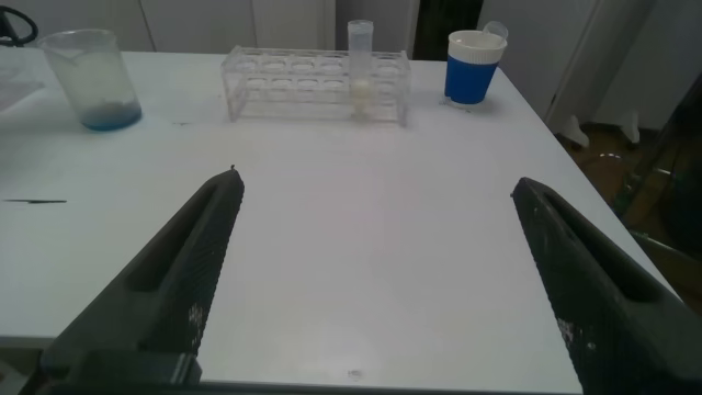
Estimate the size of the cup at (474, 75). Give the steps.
Real size ≈ 10.1 cm
Endpoints: (472, 103), (478, 31)
Size in the image = sqrt((478 - 472)^2 + (103 - 31)^2) = 72 px
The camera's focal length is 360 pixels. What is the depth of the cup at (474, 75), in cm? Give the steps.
Depth = focal length * real size / size in the image = 360 * 10.1 / 72 = 50.5 cm
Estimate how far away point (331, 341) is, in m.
0.253
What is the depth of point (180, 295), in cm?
7.6
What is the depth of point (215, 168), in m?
0.399
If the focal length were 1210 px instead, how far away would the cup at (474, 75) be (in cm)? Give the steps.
Depth = focal length * real size / size in the image = 1210 * 10.1 / 72 = 169.7 cm
